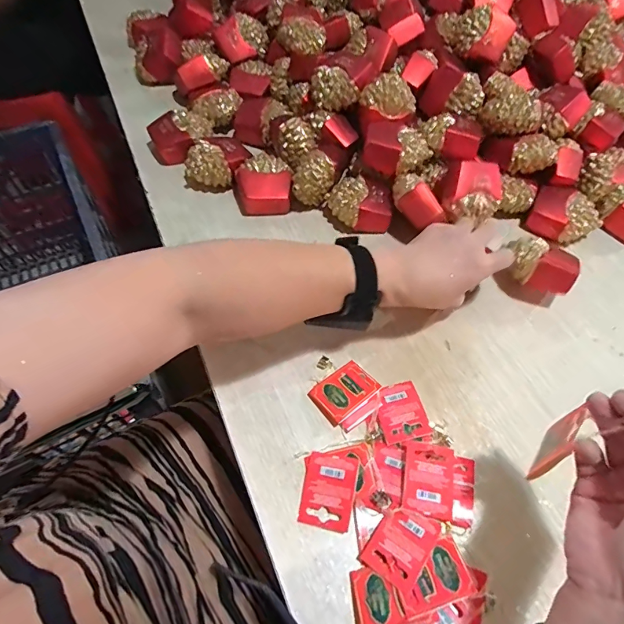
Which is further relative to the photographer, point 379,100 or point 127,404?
point 127,404

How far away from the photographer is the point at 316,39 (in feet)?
2.102

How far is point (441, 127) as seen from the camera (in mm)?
524

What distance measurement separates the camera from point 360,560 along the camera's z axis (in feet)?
1.132

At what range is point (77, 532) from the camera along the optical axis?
0.896 feet

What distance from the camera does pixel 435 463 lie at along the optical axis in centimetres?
37.4

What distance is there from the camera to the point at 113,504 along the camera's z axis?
18.59 inches

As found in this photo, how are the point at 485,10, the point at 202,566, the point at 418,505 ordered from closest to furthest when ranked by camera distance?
the point at 418,505
the point at 202,566
the point at 485,10

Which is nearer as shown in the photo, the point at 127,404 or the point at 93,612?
the point at 93,612

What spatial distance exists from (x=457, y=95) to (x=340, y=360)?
400 millimetres

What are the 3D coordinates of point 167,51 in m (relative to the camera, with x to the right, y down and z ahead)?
(-0.222, -0.405, 0.659)

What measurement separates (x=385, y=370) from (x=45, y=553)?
0.307 meters

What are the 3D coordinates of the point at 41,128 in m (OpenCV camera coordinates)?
(-0.681, -0.465, 1.099)

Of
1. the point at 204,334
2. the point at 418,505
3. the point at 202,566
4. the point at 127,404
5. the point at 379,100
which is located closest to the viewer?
the point at 204,334

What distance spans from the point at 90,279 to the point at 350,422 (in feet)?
0.845

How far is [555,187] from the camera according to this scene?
536mm

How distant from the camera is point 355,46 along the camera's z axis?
610 mm

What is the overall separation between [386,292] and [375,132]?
0.256 meters

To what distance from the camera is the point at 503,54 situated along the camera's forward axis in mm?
597

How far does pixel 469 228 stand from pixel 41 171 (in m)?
1.220

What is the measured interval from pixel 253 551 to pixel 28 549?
1.017 feet

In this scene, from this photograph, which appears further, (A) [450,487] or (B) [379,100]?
(B) [379,100]

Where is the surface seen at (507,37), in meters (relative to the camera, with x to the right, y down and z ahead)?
(0.284, -0.394, 0.580)
